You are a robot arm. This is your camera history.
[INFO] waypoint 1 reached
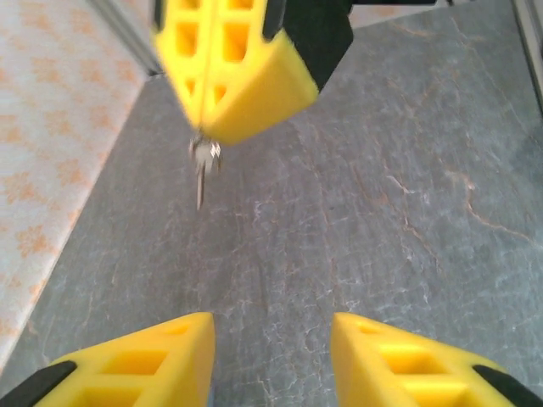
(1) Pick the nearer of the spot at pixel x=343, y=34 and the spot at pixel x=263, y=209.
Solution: The spot at pixel x=343, y=34.
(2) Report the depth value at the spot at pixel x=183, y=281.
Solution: 17.5 in.
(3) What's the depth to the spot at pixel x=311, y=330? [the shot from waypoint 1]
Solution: 13.8 in.
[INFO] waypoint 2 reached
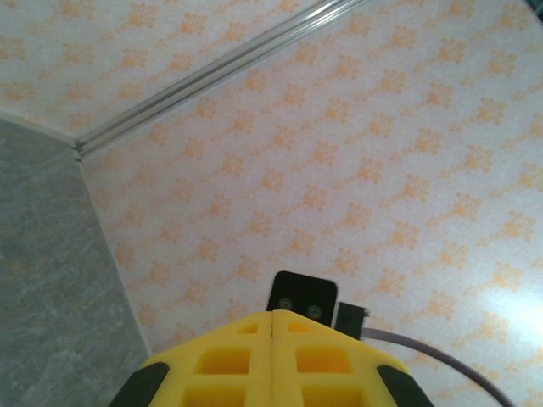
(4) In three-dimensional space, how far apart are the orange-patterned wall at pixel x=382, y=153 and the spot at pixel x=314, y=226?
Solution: 7.9 in.
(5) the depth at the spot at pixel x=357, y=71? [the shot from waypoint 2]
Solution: 27.0 in.
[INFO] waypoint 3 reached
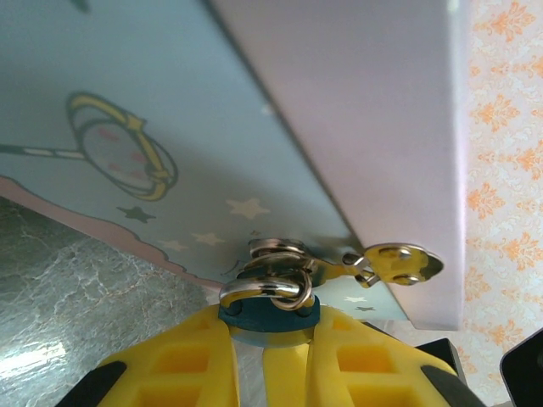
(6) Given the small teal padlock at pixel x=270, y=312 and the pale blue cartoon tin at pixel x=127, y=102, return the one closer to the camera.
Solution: The pale blue cartoon tin.
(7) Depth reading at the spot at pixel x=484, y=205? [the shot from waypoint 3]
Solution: 21.4 in.
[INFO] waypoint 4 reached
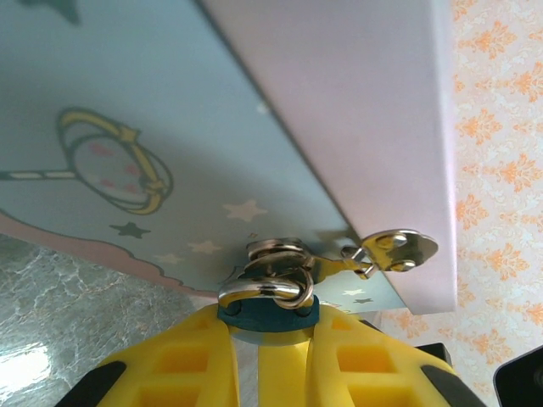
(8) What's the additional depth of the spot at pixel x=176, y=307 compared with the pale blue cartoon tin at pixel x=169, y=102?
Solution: 4.8 in.
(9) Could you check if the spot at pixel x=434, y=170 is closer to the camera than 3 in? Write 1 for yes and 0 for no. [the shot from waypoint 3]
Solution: 1
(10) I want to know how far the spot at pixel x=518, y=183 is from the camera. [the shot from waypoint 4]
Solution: 20.5 in.
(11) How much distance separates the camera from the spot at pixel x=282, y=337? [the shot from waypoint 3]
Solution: 3.1 in.
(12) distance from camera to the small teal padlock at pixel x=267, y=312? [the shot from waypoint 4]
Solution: 3.1 in.
